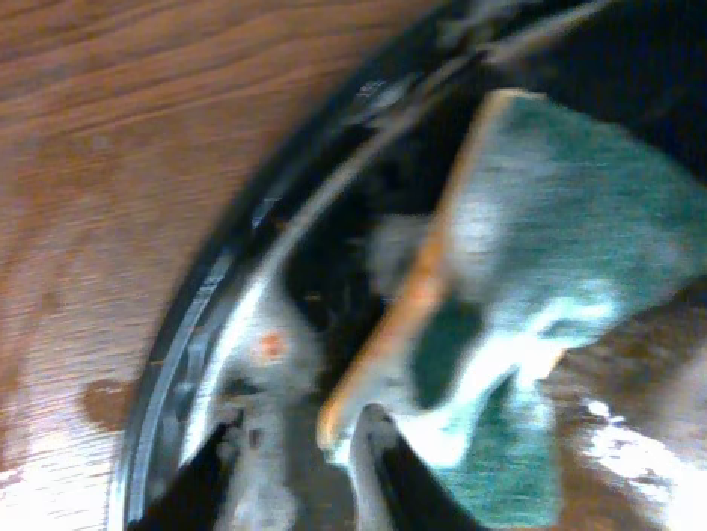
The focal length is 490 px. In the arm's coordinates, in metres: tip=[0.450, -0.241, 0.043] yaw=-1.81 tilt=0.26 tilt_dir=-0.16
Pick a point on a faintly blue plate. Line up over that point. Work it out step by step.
Faintly blue plate: pixel (667, 62)
Where the gripper would land: (308, 348)
Gap right in the picture ≈ 0.092 m
Gap up in the picture ≈ 0.079 m
Picture right, in the arm's axes = (cos(yaw), sin(yaw)) = (cos(-1.81), sin(-1.81)) = (-0.237, -0.972)
Picture up, in the arm's axes = (-sin(yaw), cos(yaw)) = (0.972, -0.237)
Move = gap right * picture right + gap up * picture up = 0.092 * (-0.237, -0.972) + 0.079 * (0.972, -0.237) = (0.055, -0.108) m
Goal = tip + move = (0.450, -0.241) + (0.055, -0.108) = (0.505, -0.349) m
Distance to move = sqrt(0.055^2 + (-0.108)^2) = 0.121 m
Lined up to begin with (within 0.02 m)? 0.121 >= 0.02, so no
